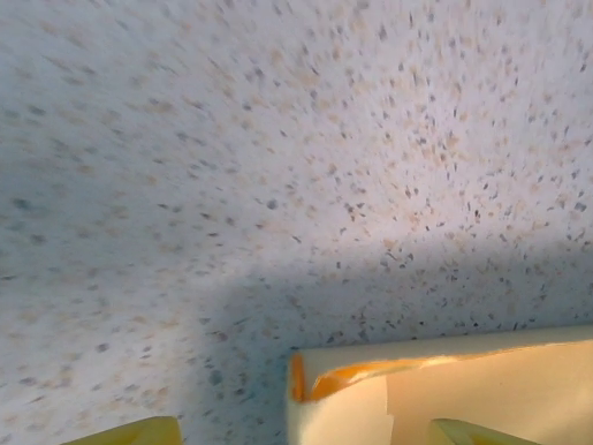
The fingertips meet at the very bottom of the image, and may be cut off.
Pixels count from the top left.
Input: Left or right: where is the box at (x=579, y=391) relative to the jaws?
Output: right
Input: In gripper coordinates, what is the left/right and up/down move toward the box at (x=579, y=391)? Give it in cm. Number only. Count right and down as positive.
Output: (11.1, 5.0)
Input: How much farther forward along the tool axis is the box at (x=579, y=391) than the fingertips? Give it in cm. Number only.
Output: 7.3
